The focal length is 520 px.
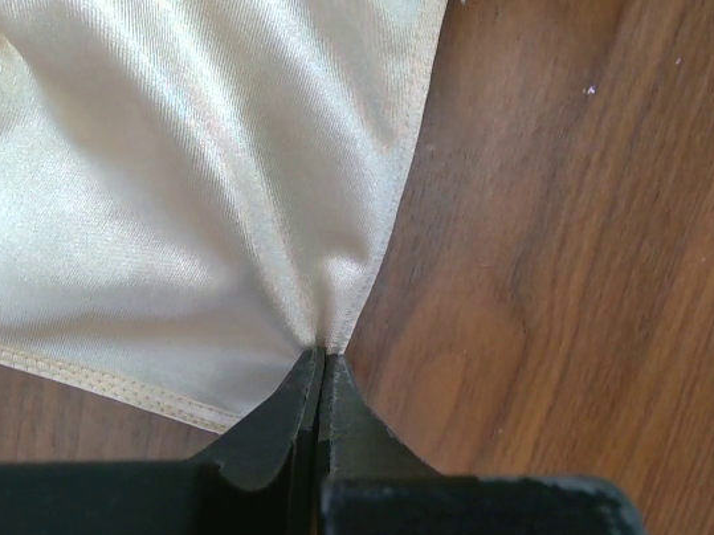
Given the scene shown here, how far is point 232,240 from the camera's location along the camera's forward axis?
0.445ft

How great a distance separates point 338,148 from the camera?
13.6 centimetres

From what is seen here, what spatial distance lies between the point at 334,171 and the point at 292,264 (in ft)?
0.091

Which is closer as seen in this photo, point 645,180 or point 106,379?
point 106,379

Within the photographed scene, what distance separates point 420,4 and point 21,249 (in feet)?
0.391

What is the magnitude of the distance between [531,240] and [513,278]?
1.3 cm

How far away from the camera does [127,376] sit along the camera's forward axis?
0.141 meters

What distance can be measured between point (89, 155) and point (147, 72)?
0.083 feet

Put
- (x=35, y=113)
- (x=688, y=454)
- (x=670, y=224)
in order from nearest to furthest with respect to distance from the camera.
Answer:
(x=35, y=113)
(x=670, y=224)
(x=688, y=454)

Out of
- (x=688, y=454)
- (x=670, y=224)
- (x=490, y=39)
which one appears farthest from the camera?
(x=688, y=454)

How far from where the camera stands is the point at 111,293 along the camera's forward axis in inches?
5.22

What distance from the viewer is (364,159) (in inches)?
5.43

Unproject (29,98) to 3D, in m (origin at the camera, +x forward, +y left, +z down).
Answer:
(0.123, 0.079, -0.041)

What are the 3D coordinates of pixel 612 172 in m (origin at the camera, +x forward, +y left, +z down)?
(0.161, -0.080, -0.029)

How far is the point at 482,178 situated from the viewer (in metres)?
0.152

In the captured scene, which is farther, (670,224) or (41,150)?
(670,224)

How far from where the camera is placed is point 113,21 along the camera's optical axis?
0.392ft

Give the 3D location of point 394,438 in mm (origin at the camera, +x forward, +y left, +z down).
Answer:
(85, -6, 29)

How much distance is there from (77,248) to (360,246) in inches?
2.89

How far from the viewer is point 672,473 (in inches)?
7.52

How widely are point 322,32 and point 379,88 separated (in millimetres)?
20

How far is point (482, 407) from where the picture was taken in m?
0.168
